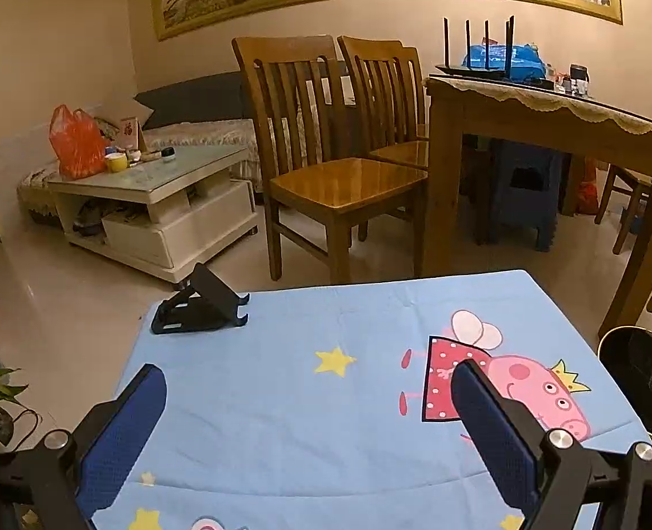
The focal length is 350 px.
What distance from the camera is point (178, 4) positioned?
7.669 ft

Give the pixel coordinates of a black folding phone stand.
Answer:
(199, 306)

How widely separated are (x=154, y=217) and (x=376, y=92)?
1.053 metres

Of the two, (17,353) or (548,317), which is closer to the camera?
(548,317)

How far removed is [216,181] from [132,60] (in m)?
2.677

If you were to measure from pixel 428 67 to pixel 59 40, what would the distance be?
318.2cm

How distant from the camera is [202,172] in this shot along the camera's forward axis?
133.2 cm

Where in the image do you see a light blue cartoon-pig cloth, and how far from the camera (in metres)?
(304, 423), 0.337 metres

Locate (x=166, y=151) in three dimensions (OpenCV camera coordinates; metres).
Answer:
(-0.705, -0.507, 1.385)

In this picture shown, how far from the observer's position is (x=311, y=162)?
125.8cm

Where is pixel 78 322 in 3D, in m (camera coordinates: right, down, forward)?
(-1.017, 0.237, 1.167)

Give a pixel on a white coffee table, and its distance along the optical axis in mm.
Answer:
[156, 194], 1154 mm

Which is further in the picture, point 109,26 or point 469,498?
point 109,26

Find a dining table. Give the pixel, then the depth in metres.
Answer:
(562, 126), 0.692 metres

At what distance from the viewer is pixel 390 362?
40.3 centimetres

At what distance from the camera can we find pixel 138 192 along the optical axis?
1151 millimetres

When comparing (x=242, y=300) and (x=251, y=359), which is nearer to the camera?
(x=251, y=359)

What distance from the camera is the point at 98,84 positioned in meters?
2.548

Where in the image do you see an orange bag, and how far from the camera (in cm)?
(76,143), 140.9 cm

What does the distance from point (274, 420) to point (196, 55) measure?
3.222 m

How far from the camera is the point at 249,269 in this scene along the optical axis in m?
1.443

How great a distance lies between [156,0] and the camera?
7.777ft
